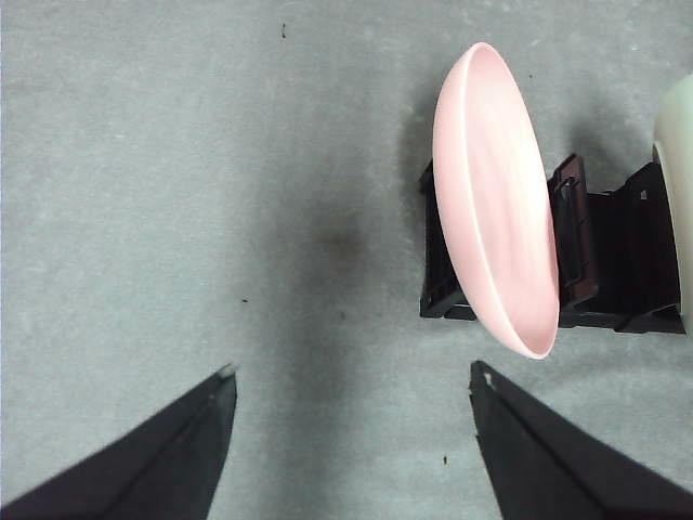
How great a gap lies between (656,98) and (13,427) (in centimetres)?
61.3

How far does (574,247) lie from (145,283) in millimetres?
313

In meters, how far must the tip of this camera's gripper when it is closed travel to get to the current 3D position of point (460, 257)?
0.142

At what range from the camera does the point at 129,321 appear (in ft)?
1.139

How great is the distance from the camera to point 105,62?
413 mm

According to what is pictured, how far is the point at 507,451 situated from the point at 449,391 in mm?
276

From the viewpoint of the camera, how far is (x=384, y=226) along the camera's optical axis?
40.2 cm

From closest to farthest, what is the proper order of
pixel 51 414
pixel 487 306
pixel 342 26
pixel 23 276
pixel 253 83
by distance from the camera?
pixel 487 306, pixel 51 414, pixel 23 276, pixel 253 83, pixel 342 26

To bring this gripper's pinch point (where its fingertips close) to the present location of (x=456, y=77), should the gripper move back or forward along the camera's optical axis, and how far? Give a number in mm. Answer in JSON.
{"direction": "forward", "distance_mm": 148}

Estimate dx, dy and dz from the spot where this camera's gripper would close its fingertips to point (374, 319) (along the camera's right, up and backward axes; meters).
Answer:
(0.014, -0.015, -0.251)

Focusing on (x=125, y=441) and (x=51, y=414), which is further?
(x=51, y=414)

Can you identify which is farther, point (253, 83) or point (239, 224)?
point (253, 83)

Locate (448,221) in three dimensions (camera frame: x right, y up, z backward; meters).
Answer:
(0.048, 0.020, -0.251)

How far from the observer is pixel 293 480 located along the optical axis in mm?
329

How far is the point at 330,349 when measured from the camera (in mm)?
361

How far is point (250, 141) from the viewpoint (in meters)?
0.409

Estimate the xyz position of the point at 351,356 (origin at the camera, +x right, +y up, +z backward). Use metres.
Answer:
(-0.002, -0.071, -0.362)

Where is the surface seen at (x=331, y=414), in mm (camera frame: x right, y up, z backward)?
(-16, -108, -346)

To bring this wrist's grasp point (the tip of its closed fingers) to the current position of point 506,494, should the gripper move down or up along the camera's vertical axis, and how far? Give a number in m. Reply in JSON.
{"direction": "down", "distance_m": 0.018}

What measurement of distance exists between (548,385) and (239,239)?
26.1 cm

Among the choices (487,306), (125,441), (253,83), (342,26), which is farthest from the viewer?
(342,26)

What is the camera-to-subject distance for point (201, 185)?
0.389m

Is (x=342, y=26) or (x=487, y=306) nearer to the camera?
(x=487, y=306)

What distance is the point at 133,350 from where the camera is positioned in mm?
341

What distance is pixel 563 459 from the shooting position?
0.078 metres

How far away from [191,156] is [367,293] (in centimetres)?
17.9

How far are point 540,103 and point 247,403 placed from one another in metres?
0.377
